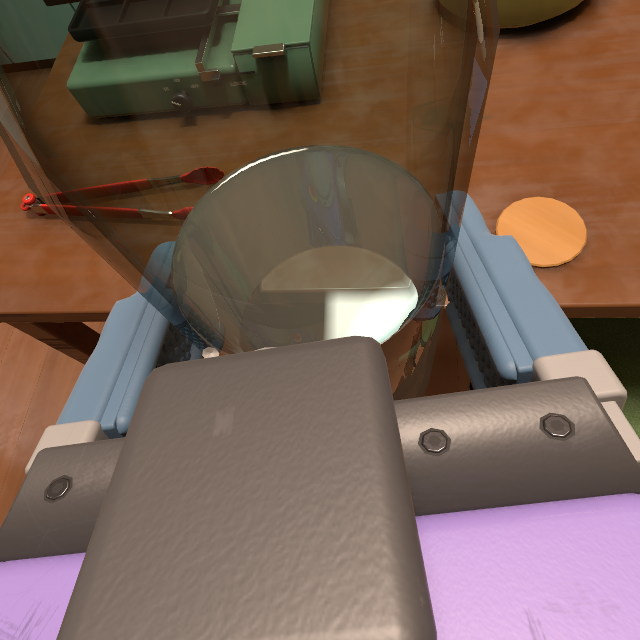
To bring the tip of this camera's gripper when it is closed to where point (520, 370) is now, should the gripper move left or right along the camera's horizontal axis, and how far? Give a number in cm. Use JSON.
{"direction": "right", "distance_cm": 4.1}

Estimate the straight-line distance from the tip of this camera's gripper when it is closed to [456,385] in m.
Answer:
1.066

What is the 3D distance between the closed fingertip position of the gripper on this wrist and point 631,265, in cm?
43.0

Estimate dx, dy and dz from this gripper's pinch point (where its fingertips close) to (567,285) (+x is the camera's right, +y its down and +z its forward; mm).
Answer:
(250, -11, 295)

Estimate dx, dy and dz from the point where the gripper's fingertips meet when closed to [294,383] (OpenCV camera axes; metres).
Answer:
(-0.001, 0.031, -0.104)

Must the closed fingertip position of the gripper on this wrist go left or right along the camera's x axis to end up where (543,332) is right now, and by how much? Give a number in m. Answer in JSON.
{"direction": "right", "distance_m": 0.048}

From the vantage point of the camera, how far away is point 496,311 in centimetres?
10.0

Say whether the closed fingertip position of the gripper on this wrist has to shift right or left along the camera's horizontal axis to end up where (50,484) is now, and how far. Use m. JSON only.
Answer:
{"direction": "left", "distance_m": 0.042}

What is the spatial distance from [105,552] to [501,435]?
0.053 meters

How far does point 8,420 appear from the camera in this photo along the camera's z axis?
51.73 inches

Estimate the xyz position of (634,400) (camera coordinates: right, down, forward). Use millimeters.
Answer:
(450, 115, 647)

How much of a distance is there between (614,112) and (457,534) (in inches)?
25.19

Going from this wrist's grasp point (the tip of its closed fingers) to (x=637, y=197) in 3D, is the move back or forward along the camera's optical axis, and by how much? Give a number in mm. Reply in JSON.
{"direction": "forward", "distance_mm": 324}

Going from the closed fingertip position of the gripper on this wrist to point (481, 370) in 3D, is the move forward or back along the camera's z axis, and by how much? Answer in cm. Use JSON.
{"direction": "back", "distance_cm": 4.2}

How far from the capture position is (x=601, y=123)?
1.737 ft

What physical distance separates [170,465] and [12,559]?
1.60 inches

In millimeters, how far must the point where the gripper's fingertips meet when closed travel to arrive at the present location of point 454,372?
1075

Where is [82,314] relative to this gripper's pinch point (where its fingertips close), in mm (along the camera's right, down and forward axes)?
(-282, 17, 385)

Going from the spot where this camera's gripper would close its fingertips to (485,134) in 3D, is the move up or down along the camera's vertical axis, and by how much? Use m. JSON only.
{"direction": "up", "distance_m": 0.203}

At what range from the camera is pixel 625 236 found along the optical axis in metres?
0.464
